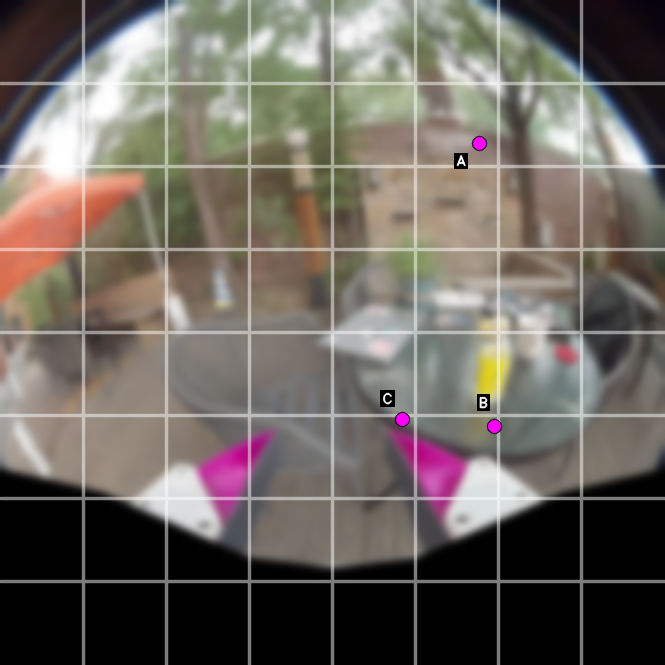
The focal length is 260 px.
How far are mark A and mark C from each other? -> About 4.0 m.
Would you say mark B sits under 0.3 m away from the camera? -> No.
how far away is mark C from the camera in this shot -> About 0.4 m.
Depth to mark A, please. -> About 2.5 m.
